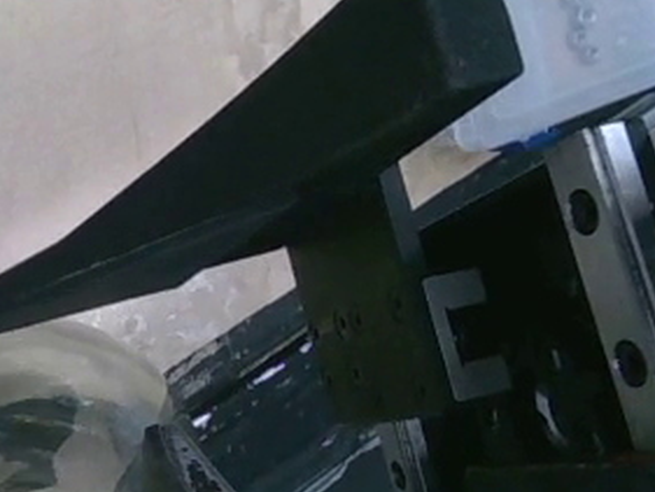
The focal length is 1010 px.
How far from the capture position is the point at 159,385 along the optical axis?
430mm

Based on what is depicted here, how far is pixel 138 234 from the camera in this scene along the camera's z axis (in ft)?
0.537

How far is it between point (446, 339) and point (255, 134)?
4.7cm

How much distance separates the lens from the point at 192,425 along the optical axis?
448mm

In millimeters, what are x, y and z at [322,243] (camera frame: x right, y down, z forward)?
(-2, 0, 202)

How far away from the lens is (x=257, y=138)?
15.5 centimetres

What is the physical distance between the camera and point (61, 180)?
1.331 feet

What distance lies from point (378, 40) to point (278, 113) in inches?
0.83

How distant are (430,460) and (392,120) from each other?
75mm

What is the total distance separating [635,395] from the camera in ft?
0.478

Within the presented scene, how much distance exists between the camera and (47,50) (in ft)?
1.310

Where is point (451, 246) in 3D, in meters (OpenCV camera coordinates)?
(0.020, 0.000, 0.180)

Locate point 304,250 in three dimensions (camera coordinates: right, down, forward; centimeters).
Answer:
(-0.6, 0.1, 21.1)

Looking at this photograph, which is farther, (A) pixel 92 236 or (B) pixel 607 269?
(A) pixel 92 236

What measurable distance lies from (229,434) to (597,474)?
0.333m

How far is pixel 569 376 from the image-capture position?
162mm

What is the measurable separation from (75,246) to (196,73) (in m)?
0.290

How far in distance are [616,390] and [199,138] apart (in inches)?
2.77

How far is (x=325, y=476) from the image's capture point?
1.620 ft

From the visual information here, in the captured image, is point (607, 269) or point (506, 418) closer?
point (607, 269)
